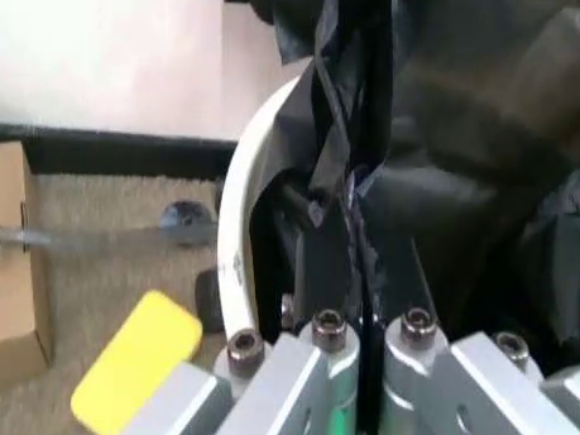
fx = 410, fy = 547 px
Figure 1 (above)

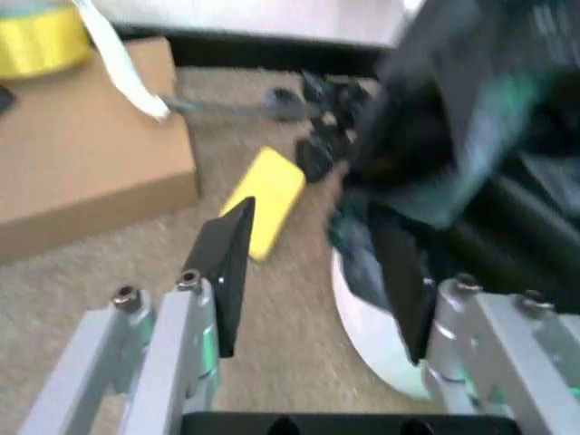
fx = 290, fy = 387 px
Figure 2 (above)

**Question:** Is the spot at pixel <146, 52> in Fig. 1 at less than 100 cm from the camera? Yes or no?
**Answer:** Yes

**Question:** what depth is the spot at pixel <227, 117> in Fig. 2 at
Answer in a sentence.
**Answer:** In camera coordinates, the spot at pixel <227, 117> in Fig. 2 has a depth of 44.4 cm.

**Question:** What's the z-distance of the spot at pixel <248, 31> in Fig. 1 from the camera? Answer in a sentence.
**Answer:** Looking through the camera, the spot at pixel <248, 31> in Fig. 1 is about 44.7 cm away.

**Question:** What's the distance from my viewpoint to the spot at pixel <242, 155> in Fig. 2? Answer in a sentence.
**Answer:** Along the camera's viewing axis, the spot at pixel <242, 155> in Fig. 2 is 42.3 cm out.

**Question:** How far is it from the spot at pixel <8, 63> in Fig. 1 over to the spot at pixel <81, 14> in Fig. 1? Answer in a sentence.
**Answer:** The actual distance between the spot at pixel <8, 63> in Fig. 1 and the spot at pixel <81, 14> in Fig. 1 is close to 8.9 cm.

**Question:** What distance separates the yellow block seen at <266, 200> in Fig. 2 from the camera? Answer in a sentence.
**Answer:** The distance between the lens and the yellow block seen at <266, 200> in Fig. 2 is 37.3 cm.

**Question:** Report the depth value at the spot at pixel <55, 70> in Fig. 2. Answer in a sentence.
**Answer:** From the lens, the spot at pixel <55, 70> in Fig. 2 is about 35.5 cm away.

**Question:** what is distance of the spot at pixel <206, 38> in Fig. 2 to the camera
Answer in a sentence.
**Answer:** Looking through the camera, the spot at pixel <206, 38> in Fig. 2 is about 44.8 cm away.

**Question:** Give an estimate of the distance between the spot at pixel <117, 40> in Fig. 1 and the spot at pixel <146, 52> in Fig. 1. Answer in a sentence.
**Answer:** The spot at pixel <146, 52> in Fig. 1 lies at a distance from the spot at pixel <117, 40> in Fig. 1 of about 2.9 cm.

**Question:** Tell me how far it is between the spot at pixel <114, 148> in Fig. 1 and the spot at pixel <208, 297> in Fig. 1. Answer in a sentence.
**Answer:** In the real scene, the spot at pixel <114, 148> in Fig. 1 and the spot at pixel <208, 297> in Fig. 1 are separated by 18.2 cm, point to point.

